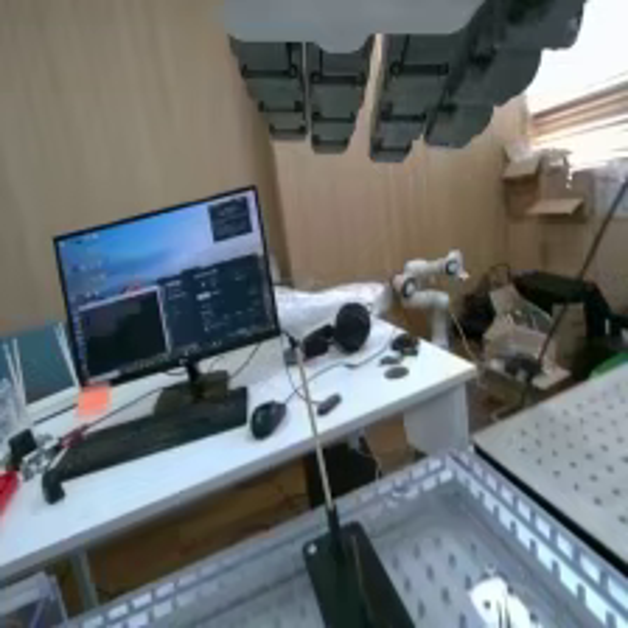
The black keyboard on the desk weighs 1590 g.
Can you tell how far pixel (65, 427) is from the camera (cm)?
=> 105.1
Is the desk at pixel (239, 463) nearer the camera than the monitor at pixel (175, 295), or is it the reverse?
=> desk
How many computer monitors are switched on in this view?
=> One
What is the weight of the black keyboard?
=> 1590 g
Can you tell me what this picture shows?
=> A cluttered workspace with a white desk holding a monitor, keyboard and mouse, a white robotic arm behind it, and a grey perforated tray in the foreground.
